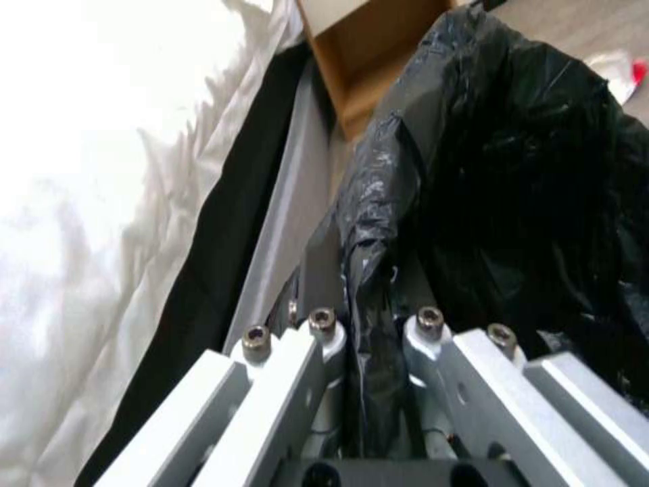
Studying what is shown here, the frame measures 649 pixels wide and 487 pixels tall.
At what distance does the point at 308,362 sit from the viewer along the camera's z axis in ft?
0.267

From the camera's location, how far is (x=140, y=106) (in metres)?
0.389

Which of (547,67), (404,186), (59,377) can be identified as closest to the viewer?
(404,186)

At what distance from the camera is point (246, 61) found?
654 mm

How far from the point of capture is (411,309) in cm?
9.8

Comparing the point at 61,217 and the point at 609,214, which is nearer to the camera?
the point at 609,214

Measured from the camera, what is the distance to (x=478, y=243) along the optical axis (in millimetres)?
180

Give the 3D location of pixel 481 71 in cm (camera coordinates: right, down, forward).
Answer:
(6.7, -5.4, 13.8)

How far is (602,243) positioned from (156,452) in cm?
21.9

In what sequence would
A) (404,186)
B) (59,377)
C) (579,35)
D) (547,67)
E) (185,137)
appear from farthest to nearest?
(579,35) > (185,137) > (59,377) > (547,67) > (404,186)

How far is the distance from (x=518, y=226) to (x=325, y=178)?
79.5cm

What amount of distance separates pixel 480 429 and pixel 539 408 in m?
0.014

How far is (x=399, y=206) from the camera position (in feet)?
0.368

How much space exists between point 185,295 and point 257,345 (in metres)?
0.410

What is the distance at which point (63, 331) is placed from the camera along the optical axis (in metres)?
0.273

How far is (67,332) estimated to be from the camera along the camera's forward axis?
0.906 feet

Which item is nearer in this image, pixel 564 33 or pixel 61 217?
pixel 61 217

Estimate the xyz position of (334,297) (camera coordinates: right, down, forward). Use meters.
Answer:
(0.004, 0.013, 0.103)

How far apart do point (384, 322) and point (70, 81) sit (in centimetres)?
38.3

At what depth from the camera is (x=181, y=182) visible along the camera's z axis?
43.3 centimetres

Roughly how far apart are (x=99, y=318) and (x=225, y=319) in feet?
0.760

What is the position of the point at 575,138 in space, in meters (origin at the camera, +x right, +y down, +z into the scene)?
(0.123, -0.038, 0.158)

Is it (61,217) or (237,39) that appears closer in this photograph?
(61,217)
